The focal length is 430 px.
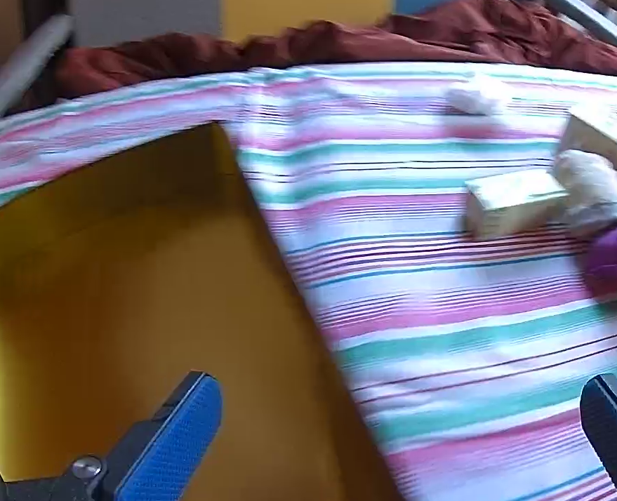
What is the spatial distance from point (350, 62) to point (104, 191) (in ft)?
0.999

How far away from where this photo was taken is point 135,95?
438 mm

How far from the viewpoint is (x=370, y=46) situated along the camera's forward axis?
0.454 metres

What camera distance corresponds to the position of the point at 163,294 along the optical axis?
26.8 centimetres

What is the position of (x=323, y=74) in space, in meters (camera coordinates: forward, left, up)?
(0.437, -0.010, 0.189)

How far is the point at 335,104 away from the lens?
15.35 inches

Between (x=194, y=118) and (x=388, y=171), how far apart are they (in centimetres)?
19.7

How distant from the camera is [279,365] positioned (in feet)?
0.765

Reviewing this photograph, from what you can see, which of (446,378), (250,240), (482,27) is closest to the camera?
(446,378)

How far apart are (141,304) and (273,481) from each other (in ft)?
0.455

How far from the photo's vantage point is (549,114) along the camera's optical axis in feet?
1.269

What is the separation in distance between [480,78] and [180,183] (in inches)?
11.19

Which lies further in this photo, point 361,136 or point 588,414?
point 361,136

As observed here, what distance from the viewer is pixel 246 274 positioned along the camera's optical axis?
10.78 inches

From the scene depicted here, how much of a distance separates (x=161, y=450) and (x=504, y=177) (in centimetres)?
27.6

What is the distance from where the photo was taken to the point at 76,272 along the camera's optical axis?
11.23 inches

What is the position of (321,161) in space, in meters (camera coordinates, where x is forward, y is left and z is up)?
(0.339, -0.009, 0.070)

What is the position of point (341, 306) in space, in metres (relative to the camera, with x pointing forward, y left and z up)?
(0.252, -0.019, -0.033)

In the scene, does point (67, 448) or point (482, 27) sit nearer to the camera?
point (67, 448)

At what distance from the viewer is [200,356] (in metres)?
0.240

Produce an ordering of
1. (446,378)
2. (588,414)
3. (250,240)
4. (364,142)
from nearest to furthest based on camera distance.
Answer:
(588,414), (446,378), (250,240), (364,142)

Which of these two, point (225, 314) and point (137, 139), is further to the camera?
point (137, 139)

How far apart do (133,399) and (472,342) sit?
0.198 m
